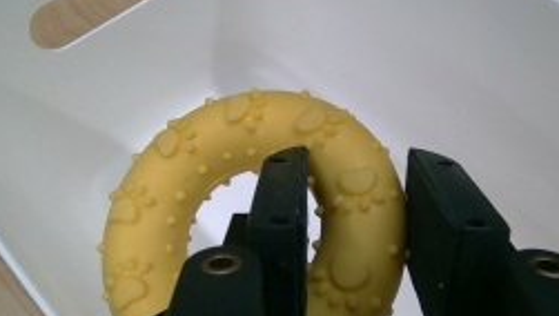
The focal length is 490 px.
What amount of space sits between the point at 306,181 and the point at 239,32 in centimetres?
23.6

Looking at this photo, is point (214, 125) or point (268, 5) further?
point (268, 5)

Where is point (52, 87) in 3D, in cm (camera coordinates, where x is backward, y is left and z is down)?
(-24.5, 11.0, -3.4)

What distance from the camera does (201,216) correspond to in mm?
282

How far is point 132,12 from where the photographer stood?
25.0 centimetres

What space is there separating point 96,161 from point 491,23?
8.69 inches

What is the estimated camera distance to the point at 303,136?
0.097m

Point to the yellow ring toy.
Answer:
(357, 234)

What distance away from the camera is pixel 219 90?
0.321m

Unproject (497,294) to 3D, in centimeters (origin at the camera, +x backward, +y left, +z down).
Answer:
(-7.1, -3.4, 2.1)

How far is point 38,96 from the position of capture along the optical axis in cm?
24.2

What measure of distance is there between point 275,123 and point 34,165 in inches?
7.56

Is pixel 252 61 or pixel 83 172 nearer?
pixel 83 172

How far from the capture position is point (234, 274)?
0.068 meters

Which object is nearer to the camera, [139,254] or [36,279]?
[139,254]

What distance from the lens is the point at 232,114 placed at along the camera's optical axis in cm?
9.8

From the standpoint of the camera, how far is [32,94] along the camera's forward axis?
0.782 feet

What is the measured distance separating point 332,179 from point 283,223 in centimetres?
2.1
